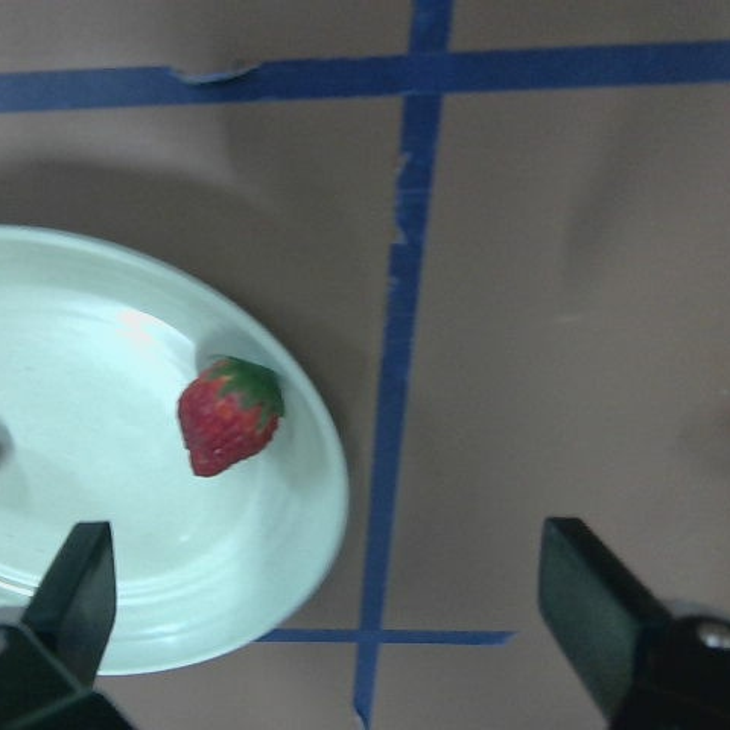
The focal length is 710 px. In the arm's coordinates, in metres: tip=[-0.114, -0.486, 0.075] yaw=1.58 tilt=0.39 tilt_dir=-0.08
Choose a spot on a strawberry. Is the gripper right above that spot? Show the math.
Strawberry: pixel (228, 411)
Going straight down, the gripper lands at: (323, 395)
Error right in the picture: about -0.027 m
Error up in the picture: about -0.008 m
Picture right, in the arm's axes = (cos(yaw), sin(yaw)) = (cos(1.58), sin(1.58)) = (-0.009, 1.000)
Picture up, in the arm's axes = (-sin(yaw), cos(yaw)) = (-1.000, -0.009)
Move = error right * picture right + error up * picture up = -0.027 * (-0.009, 1.000) + (-0.008) * (-1.000, -0.009) = (0.008, -0.027) m
Goal = tip + move = (-0.114, -0.486) + (0.008, -0.027) = (-0.106, -0.513) m
Distance to move = sqrt(0.008^2 + (-0.027)^2) = 0.028 m
Lined up (within 0.02 m)? 0.028 >= 0.02, so no
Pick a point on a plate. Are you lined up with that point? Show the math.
Plate: pixel (57, 342)
Going straight down, the gripper lands at: (323, 395)
Error right in the picture: about -0.081 m
Error up in the picture: about 0.006 m
Picture right, in the arm's axes = (cos(yaw), sin(yaw)) = (cos(1.58), sin(1.58)) = (-0.009, 1.000)
Picture up, in the arm's axes = (-sin(yaw), cos(yaw)) = (-1.000, -0.009)
Move = error right * picture right + error up * picture up = -0.081 * (-0.009, 1.000) + 0.006 * (-1.000, -0.009) = (-0.005, -0.081) m
Goal = tip + move = (-0.114, -0.486) + (-0.005, -0.081) = (-0.119, -0.567) m
Distance to move = sqrt((-0.005)^2 + (-0.081)^2) = 0.081 m
Lined up (within 0.02 m)? 0.081 >= 0.02, so no
